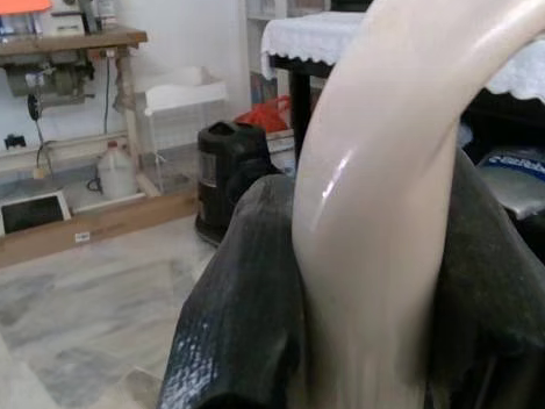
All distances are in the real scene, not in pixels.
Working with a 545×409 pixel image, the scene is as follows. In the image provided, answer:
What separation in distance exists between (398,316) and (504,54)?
38mm

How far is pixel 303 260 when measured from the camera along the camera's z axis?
6.2 cm

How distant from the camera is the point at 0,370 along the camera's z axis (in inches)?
46.79

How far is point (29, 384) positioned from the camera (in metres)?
1.144

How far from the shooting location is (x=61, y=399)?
1104 millimetres

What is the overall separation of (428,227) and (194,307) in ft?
0.106

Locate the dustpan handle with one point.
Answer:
[401, 151]

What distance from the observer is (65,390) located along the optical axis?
44.19 inches

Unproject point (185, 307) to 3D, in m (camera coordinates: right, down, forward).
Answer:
(-0.012, 0.014, 0.066)

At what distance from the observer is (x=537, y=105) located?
2.918ft

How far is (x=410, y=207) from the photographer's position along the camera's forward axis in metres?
0.056

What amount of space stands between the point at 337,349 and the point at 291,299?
13 millimetres

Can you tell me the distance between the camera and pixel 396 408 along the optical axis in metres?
0.074

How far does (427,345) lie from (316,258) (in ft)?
0.075

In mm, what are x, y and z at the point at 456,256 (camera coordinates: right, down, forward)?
(25, 7, 63)
